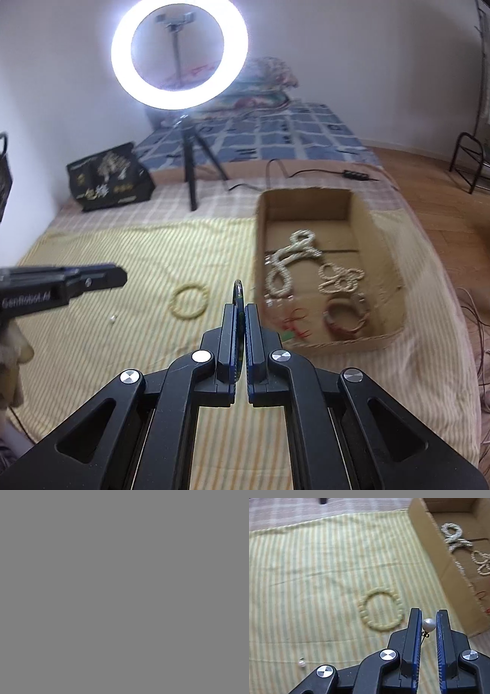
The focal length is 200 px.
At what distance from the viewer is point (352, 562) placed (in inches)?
11.64

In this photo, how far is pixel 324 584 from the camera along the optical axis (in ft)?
0.91

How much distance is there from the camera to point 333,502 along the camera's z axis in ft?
1.14

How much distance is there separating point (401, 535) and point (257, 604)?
0.25 m

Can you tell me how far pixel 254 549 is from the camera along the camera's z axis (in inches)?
11.05

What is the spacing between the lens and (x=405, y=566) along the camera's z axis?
30.3 centimetres

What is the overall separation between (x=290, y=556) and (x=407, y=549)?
0.606 ft

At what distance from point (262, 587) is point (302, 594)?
0.06 metres

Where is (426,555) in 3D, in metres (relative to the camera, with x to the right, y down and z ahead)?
(0.092, -0.065, 0.316)

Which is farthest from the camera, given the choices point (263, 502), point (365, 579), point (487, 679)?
point (263, 502)

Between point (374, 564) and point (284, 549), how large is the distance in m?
0.14

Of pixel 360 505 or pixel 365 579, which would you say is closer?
pixel 365 579

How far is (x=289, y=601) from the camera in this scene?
259mm

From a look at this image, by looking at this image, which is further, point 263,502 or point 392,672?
point 263,502

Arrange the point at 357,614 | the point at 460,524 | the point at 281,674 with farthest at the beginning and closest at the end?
1. the point at 460,524
2. the point at 357,614
3. the point at 281,674

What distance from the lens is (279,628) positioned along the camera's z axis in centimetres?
24.2

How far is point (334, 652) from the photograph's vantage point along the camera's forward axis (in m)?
0.24

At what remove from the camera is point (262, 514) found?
0.31 m

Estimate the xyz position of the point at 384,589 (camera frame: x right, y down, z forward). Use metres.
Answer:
(0.021, -0.009, 0.280)

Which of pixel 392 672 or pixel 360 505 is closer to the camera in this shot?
pixel 392 672

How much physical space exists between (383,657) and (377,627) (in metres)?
0.17

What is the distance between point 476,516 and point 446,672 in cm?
40.7

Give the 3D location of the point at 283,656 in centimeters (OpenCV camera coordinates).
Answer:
(-11.0, 7.6, 22.9)
